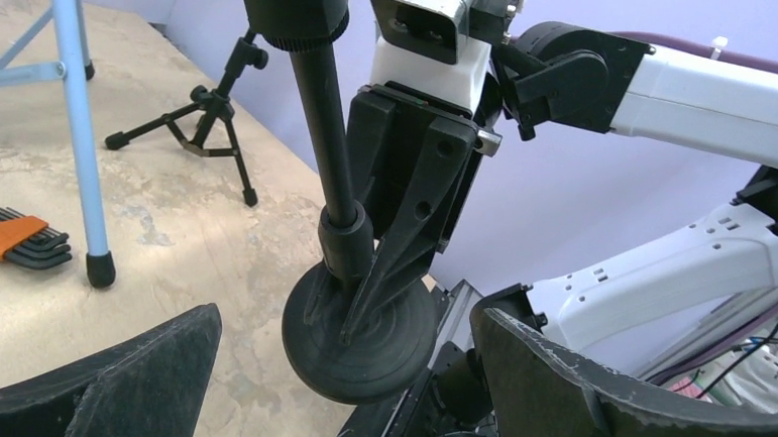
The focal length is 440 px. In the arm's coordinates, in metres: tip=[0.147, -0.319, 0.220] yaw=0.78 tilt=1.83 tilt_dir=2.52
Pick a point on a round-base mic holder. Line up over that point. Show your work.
Round-base mic holder: at (359, 372)
Going straight down, the gripper lands: below the picture
Gap right in the picture ≈ 0.063 m
Gap up in the picture ≈ 0.080 m
Picture right, in the arm's axes = (cos(yaw), sin(yaw)) = (cos(0.78), sin(0.78)) = (0.711, 0.703)
Picture up, in the arm's axes = (-sin(yaw), cos(yaw)) = (-0.703, 0.711)
Move = gap right × picture right + gap up × picture up = 0.063 × (0.711, 0.703) + 0.080 × (-0.703, 0.711) = (-0.011, 0.101) m
Goal = tip + move = (0.147, -0.319) + (-0.011, 0.101) = (0.136, -0.218) m
Distance to move = √((-0.011)² + 0.101²) = 0.102 m
Lined up before moving (within 0.02 m)? 0.102 ≥ 0.02, so no
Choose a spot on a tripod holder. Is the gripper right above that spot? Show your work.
Tripod holder: at (211, 101)
Going straight down, the gripper lands: below the picture
Gap right in the picture ≈ -0.136 m
Gap up in the picture ≈ 0.389 m
Picture right, in the arm's axes = (cos(yaw), sin(yaw)) = (cos(0.78), sin(0.78)) = (0.711, 0.703)
Picture up, in the arm's axes = (-sin(yaw), cos(yaw)) = (-0.703, 0.711)
Move = gap right × picture right + gap up × picture up = -0.136 × (0.711, 0.703) + 0.389 × (-0.703, 0.711) = (-0.370, 0.181) m
Goal = tip + move = (0.147, -0.319) + (-0.370, 0.181) = (-0.223, -0.138) m
Distance to move = √((-0.370)² + 0.181²) = 0.412 m
Lined up (within 0.02 m)? 0.412 ≥ 0.02, so no
